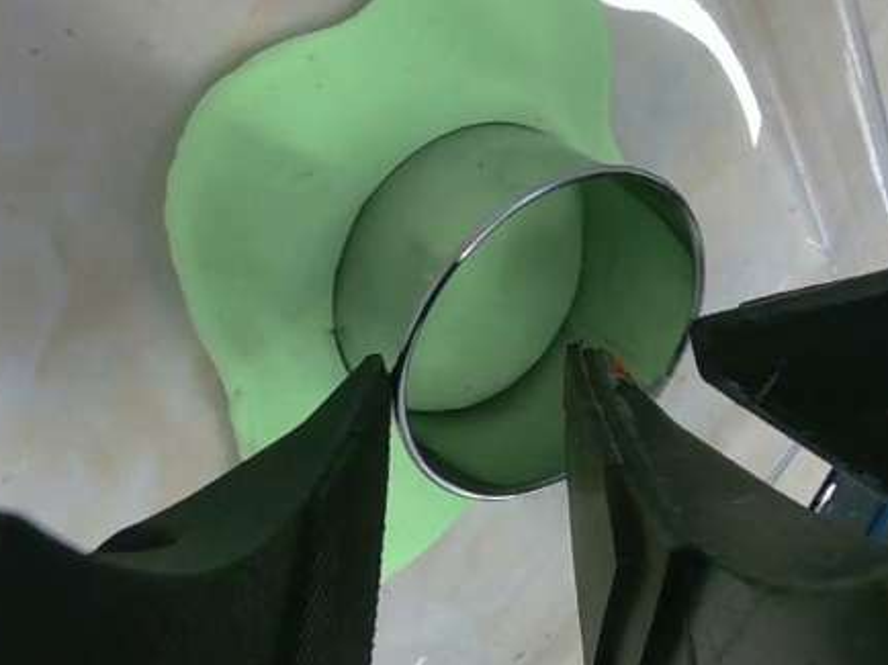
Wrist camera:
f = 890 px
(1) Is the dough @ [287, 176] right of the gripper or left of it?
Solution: left
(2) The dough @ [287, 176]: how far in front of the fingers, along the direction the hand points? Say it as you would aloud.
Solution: three centimetres
